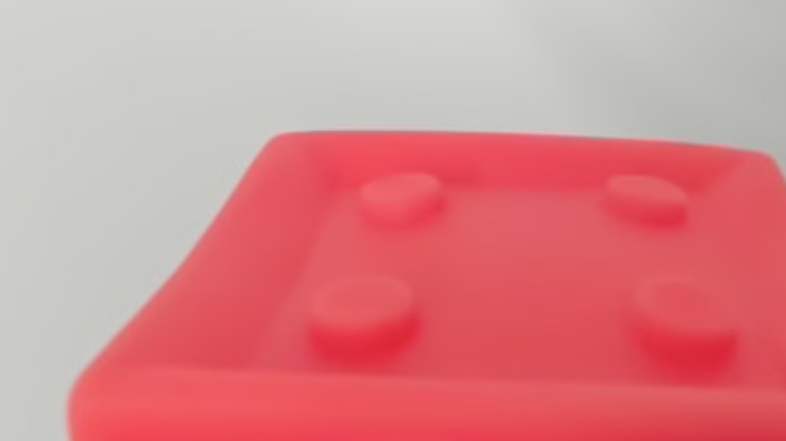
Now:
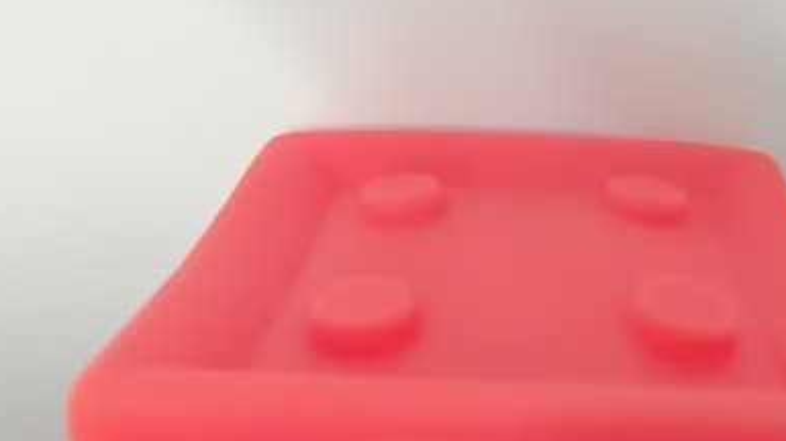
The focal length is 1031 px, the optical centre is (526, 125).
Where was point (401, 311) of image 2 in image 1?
moved
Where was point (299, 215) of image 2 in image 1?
moved
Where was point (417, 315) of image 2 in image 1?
moved
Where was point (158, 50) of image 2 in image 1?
out of view
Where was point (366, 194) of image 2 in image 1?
moved
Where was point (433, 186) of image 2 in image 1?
moved
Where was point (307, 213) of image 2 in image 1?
moved
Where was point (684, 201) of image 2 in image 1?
moved
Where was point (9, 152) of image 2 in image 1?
out of view
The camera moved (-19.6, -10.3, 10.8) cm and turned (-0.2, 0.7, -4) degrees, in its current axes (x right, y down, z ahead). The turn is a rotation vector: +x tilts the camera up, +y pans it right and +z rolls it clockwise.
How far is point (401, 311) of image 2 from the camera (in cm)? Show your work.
Match in image 1: it moved, so can't triangulate
Estimated depth: about 7.2 cm
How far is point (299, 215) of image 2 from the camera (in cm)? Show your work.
Match in image 1: it moved, so can't triangulate
Estimated depth: about 8.8 cm
